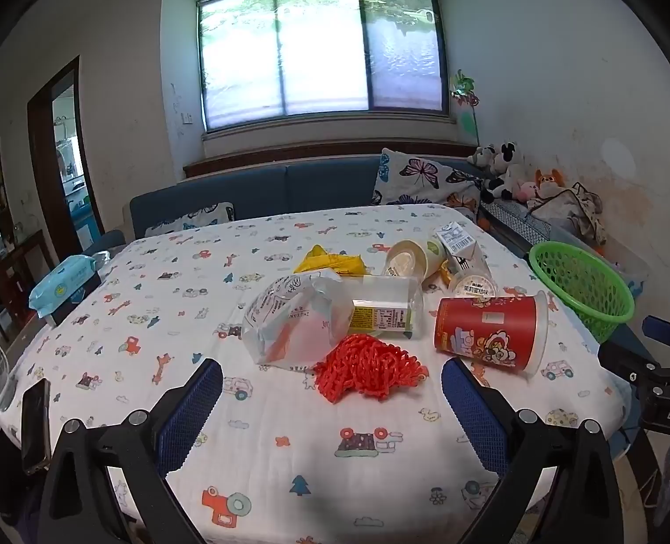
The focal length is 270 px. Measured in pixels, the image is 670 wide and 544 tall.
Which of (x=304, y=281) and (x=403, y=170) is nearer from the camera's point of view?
(x=304, y=281)

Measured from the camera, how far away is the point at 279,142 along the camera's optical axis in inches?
74.36

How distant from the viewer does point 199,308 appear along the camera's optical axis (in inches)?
14.83

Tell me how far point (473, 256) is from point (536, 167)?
129.0cm

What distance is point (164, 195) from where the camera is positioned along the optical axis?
133.8 cm

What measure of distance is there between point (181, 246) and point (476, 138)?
1875mm

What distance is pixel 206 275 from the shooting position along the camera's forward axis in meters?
0.464

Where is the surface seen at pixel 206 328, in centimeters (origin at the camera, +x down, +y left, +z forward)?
(7.6, 17.4, 33.4)

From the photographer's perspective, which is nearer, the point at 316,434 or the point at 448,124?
the point at 316,434

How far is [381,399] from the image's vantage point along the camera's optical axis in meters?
0.232

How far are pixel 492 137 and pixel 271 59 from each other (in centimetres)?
174.6

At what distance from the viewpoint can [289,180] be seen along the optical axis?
4.516 ft

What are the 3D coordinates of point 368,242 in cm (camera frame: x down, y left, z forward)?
(-5.7, -6.5, 52.6)

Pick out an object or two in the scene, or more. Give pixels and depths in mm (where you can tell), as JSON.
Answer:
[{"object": "red net", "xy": [368, 373]}, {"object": "clear bottle", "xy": [383, 311]}, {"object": "soft plastic bag", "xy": [287, 324], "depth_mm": 249}]

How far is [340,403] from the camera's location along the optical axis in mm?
231

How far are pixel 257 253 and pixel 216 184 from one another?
106.9 cm

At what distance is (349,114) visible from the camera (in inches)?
72.42

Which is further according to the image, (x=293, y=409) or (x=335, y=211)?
(x=335, y=211)
